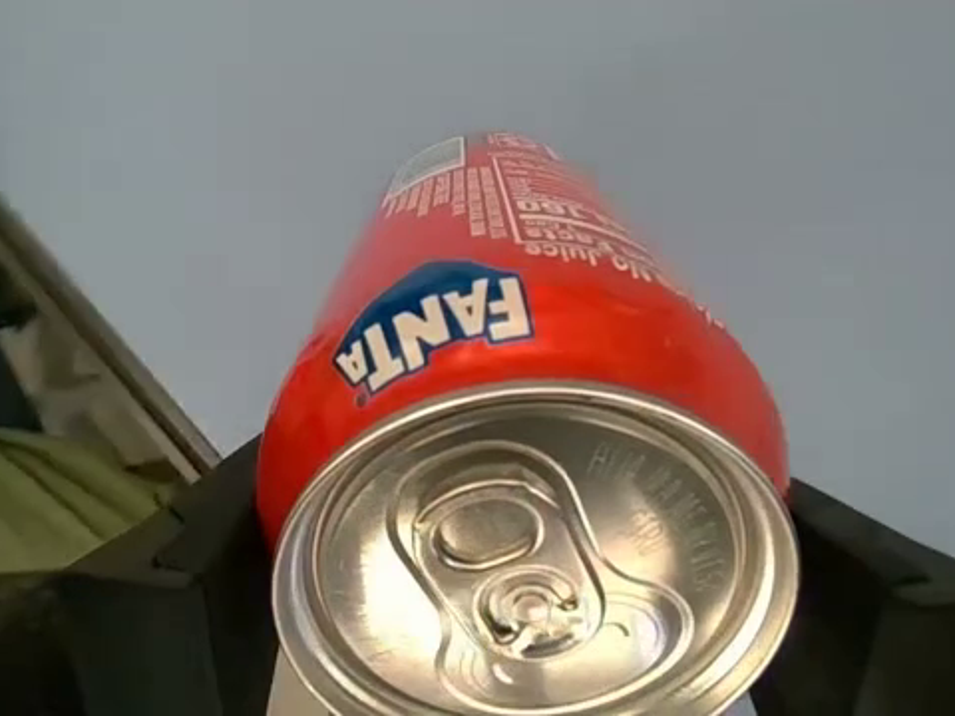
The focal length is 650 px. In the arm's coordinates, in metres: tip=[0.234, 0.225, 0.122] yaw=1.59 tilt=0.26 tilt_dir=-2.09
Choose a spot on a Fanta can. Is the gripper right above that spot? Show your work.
Fanta can: at (530, 416)
Spot straight below the gripper: (506, 469)
Gap right in the image: about 0.007 m
Gap up in the image: about 0.023 m
Image right, in the arm's axes = (cos(yaw), sin(yaw)) = (cos(1.59), sin(1.59)) = (-0.019, 1.000)
Image up, in the arm's axes = (-sin(yaw), cos(yaw)) = (-1.000, -0.019)
Move = gap right * image right + gap up * image up = 0.007 * (-0.019, 1.000) + 0.023 * (-1.000, -0.019) = (-0.023, 0.007) m
New position = tip + move = (0.234, 0.225) + (-0.023, 0.007) = (0.211, 0.232) m
Distance to move = sqrt((-0.023)^2 + 0.007^2) = 0.024 m
Lined up (within 0.02 m)? 0.024 >= 0.02, so no
